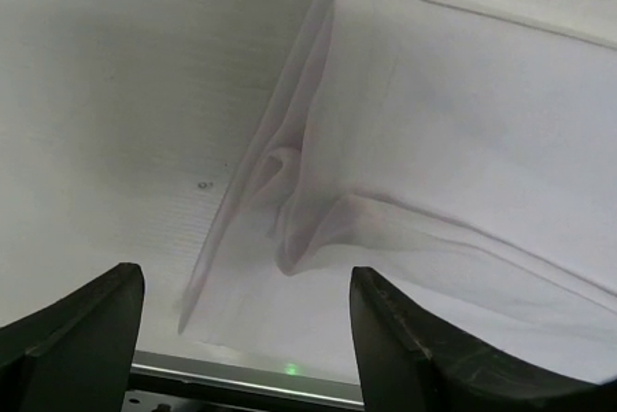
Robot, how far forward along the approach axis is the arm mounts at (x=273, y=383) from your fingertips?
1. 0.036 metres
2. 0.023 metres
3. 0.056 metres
1
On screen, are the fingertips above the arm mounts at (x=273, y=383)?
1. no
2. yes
2
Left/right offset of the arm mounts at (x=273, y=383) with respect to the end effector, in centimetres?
1.1 centimetres to the right.
